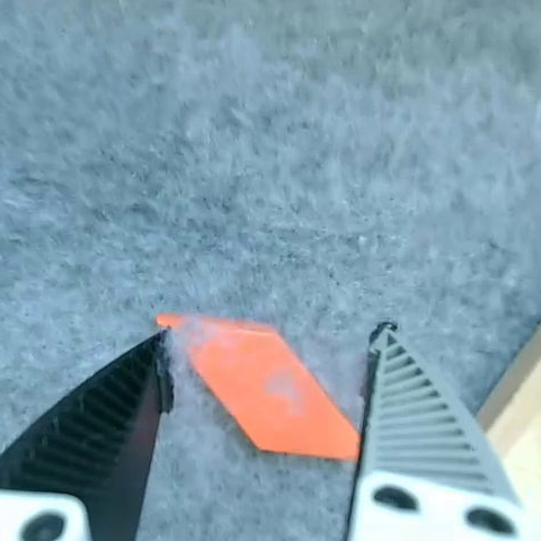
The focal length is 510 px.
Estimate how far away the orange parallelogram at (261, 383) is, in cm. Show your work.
Physical span ≈ 2.5 cm
Edge pixels: (227, 411), (296, 356)
Span in pixels = √((296 - 227)² + (411 - 356)²) = 88 px
Depth = focal length · physical span / span in pixels = 510 · 2.5 / 88 = 14.5 cm
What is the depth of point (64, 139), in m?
0.145
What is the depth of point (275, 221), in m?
0.147
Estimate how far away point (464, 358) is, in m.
0.151
